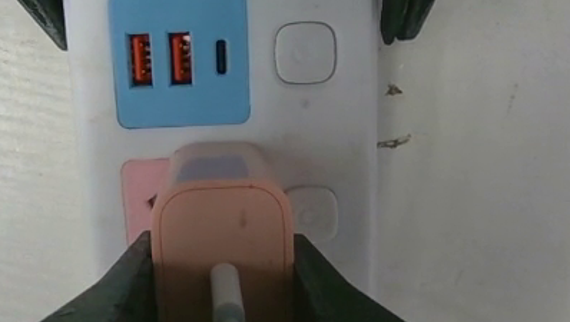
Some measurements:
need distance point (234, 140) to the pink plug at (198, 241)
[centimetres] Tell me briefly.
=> The straight-line distance between point (234, 140) and the pink plug at (198, 241) is 4.3 cm.
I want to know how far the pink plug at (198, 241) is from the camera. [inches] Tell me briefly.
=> From the viewpoint of this photo, the pink plug at (198, 241) is 4.5 in away.
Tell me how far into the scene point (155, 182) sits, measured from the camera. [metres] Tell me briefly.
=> The depth of point (155, 182) is 0.151 m.
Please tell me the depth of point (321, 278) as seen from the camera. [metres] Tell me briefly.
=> Point (321, 278) is at a depth of 0.112 m.
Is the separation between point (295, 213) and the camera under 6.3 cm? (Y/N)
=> N.
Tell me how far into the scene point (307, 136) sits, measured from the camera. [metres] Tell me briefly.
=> The depth of point (307, 136) is 0.153 m.
